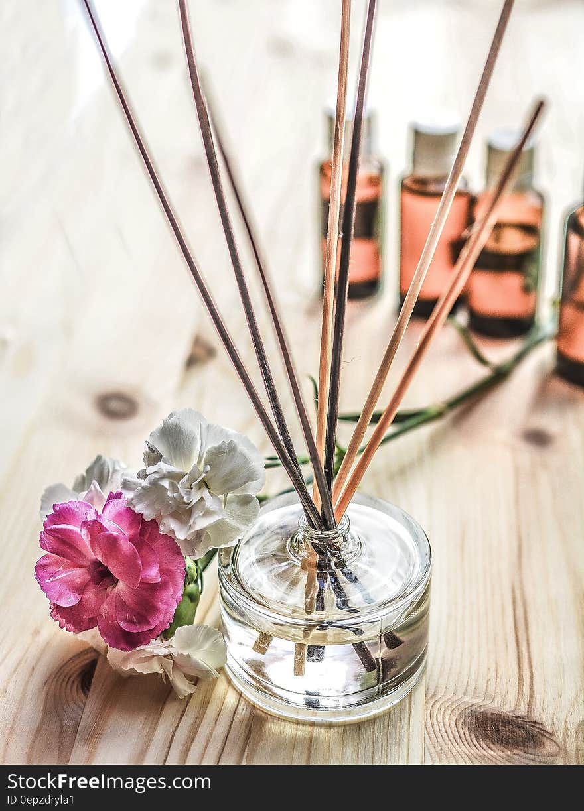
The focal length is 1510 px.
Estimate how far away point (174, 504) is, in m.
0.516
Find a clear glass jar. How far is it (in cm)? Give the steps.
Position in the image: (326, 610)
Edge pixels: (267, 710), (389, 504)
Span in the image = sqrt((389 - 267)^2 + (710 - 504)^2) = 239 px
True span ≈ 8.7 cm
Depth = focal length * true span / span in the image = 1510 * 8.7 / 239 = 55.0 cm
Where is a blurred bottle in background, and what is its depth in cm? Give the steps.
Position in the image: (508, 247)
Edge pixels: (501, 337), (515, 130)
Span in the image = sqrt((515 - 501)^2 + (337 - 130)^2) = 207 px
True span ≈ 10.4 cm
Depth = focal length * true span / span in the image = 1510 * 10.4 / 207 = 75.9 cm
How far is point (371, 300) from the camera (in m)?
0.815
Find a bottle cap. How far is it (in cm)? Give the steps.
Position in the image: (435, 144)
Edge pixels: (427, 177), (442, 110)
Span in the image = sqrt((442 - 427)^2 + (177 - 110)^2) = 69 px
True span ≈ 3.4 cm
Depth = focal length * true span / span in the image = 1510 * 3.4 / 69 = 74.4 cm
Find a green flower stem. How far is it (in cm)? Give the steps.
Position in the image: (455, 400)
Edge pixels: (260, 499), (552, 331)
Span in the image = sqrt((552 - 260)^2 + (499 - 331)^2) = 337 px
True span ≈ 16.2 cm
Depth = focal length * true span / span in the image = 1510 * 16.2 / 337 = 72.6 cm
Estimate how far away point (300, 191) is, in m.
0.907
